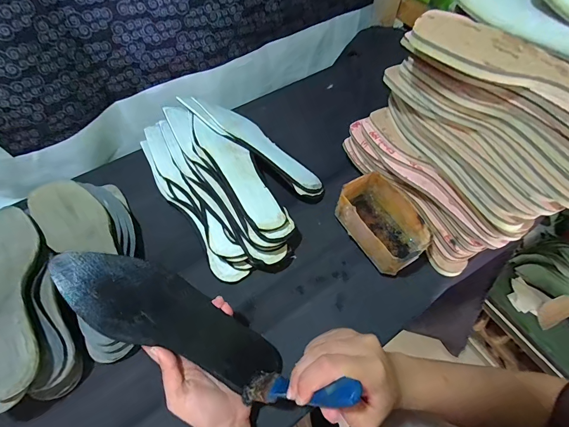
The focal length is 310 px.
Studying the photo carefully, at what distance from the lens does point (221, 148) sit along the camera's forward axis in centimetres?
46.6

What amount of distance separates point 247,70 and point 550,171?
70.7cm

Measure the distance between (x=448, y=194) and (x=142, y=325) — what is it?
15.20 inches

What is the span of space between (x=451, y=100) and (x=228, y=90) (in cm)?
61.2

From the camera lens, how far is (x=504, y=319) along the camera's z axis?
0.684 m

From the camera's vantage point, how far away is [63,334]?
0.345 metres

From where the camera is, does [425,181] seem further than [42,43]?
No

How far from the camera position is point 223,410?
30.5 centimetres

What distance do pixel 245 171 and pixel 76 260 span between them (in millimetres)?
232

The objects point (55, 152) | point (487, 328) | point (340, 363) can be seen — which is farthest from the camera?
point (487, 328)

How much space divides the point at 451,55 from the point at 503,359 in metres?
0.899

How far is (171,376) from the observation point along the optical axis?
297 millimetres

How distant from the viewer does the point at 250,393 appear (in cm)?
31.3

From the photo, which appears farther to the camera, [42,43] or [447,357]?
[447,357]

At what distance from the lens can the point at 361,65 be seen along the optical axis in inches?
27.23

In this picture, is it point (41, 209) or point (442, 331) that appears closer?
point (41, 209)

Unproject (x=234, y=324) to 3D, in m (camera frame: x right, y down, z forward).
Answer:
(-0.055, 0.122, 0.347)

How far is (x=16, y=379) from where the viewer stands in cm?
29.7

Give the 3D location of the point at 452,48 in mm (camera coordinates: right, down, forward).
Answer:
(157, -154, 294)

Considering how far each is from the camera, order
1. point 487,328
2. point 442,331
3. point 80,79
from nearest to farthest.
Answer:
point 80,79
point 487,328
point 442,331

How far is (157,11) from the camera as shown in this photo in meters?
0.577

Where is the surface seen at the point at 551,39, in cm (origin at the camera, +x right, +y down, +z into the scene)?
(29.6, -19.3, 34.9)

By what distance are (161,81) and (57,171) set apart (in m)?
0.287
